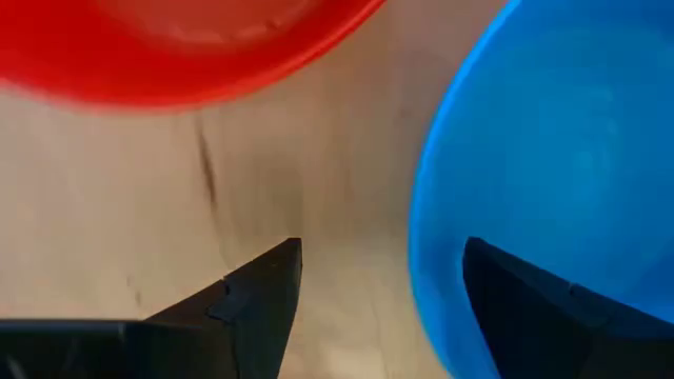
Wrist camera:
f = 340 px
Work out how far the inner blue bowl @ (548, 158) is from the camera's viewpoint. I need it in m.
0.12 m

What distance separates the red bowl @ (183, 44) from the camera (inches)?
4 in

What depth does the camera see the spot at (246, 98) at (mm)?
112 mm

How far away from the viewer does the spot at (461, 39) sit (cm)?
11 cm

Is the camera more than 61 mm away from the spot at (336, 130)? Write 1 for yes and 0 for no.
1

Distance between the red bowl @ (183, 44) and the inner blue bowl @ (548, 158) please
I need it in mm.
127 mm

